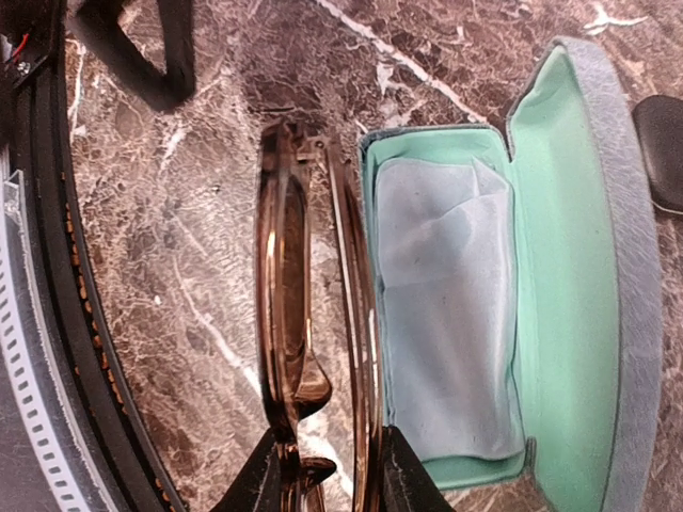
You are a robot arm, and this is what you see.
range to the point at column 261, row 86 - 186 millimetres.
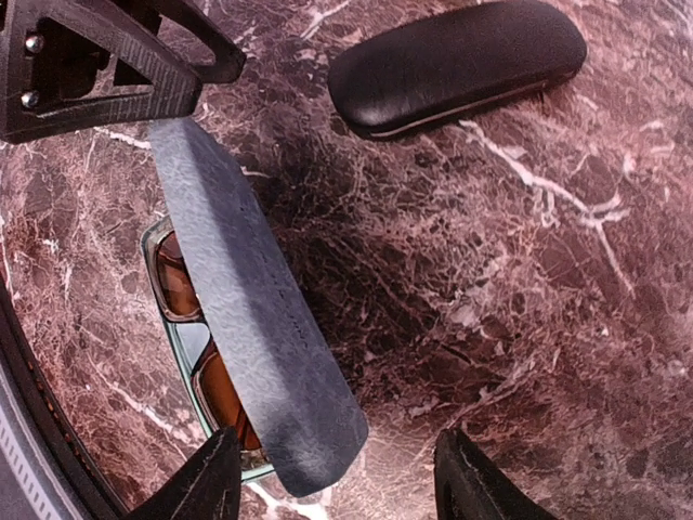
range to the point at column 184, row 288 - 191 millimetres.
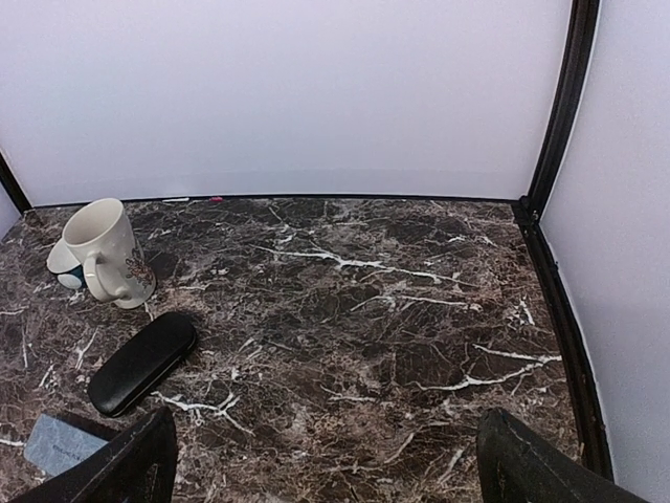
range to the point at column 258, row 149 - 579 millimetres.
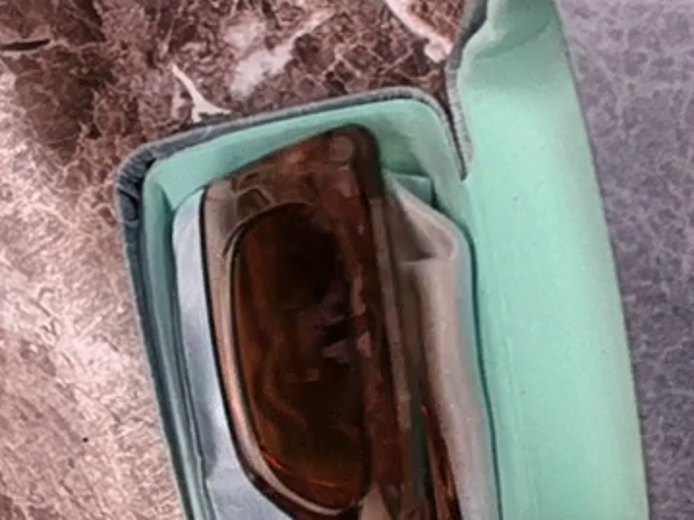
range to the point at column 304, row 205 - 113 millimetres.
